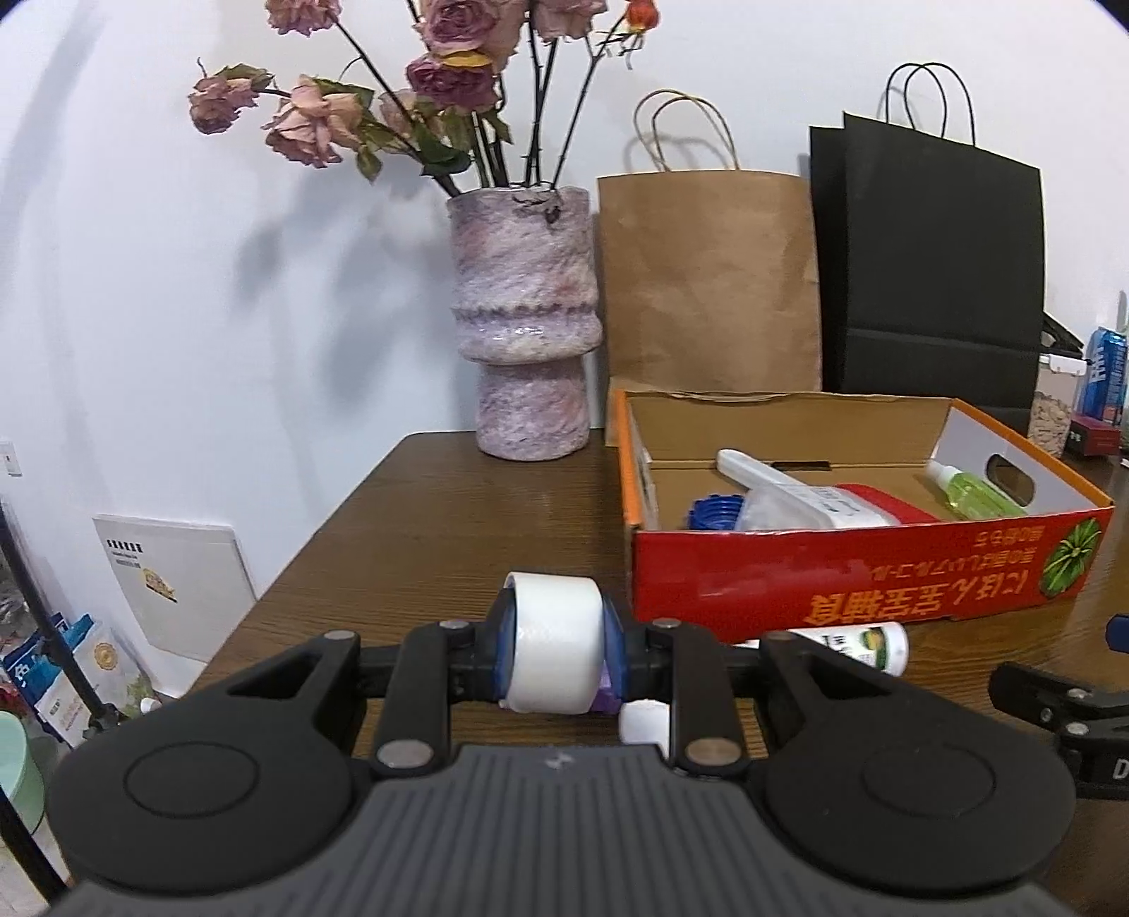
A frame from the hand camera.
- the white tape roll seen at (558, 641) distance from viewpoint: 11.7 centimetres.
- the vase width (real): 12.4 centimetres.
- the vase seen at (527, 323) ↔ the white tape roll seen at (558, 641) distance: 34.5 centimetres.
